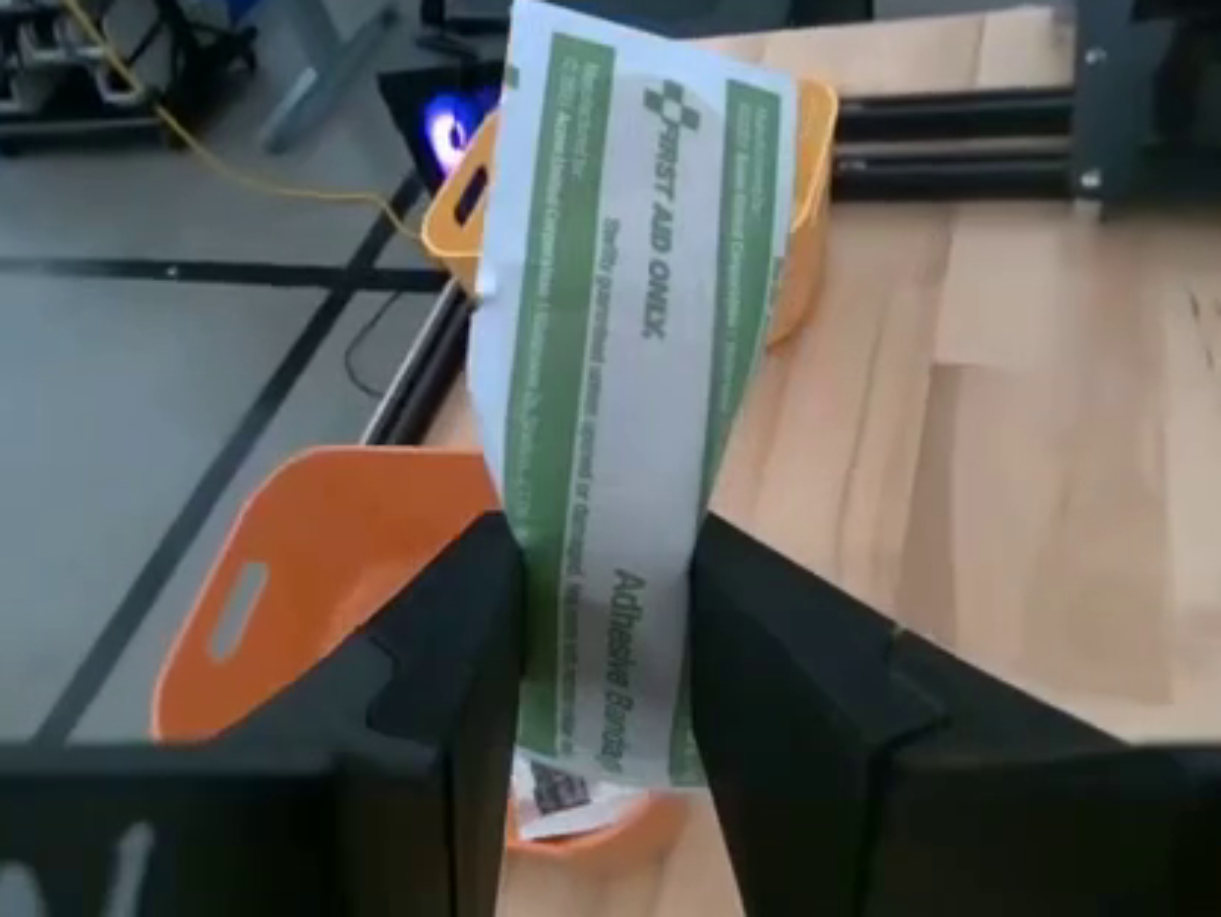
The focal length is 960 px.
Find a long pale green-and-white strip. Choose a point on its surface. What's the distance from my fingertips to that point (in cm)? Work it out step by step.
Where the fingertips would meet: at (603, 561), depth ≈ 11.0 cm
Long pale green-and-white strip: at (626, 358), depth ≈ 9.5 cm
Forward = object depth - fingertip depth = 9.5 - 11.0 = -1.5 cm
Right of the fingertips ≈ 0.1 cm
Down from the fingertips ≈ -2.3 cm
Straight-line distance = √(forward² + right² + down²) = √((-1.5)² + 0.1² + (-2.3)²) = 2.7 cm
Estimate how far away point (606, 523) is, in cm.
9.9
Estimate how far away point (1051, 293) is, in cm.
44.9
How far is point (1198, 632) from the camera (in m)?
0.334
